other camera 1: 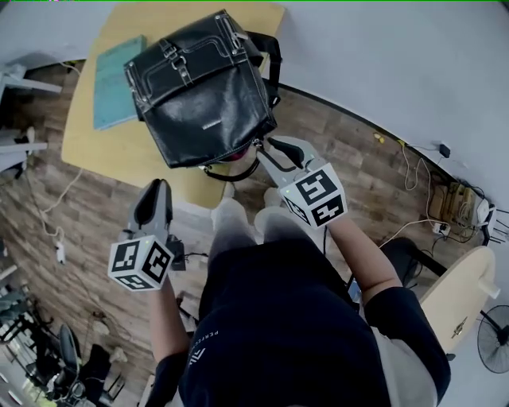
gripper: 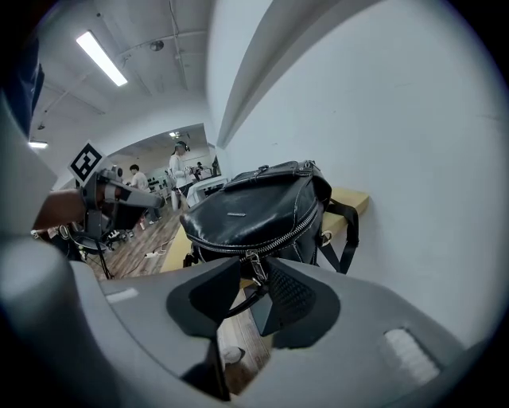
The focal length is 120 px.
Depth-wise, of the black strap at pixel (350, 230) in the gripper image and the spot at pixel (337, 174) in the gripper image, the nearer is the black strap at pixel (350, 230) in the gripper image.
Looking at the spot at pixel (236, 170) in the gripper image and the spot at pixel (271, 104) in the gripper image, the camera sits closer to the spot at pixel (271, 104) in the gripper image.
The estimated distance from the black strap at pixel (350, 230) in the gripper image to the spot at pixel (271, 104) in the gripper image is 72.8 cm.
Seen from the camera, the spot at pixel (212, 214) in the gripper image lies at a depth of 21.1 cm.
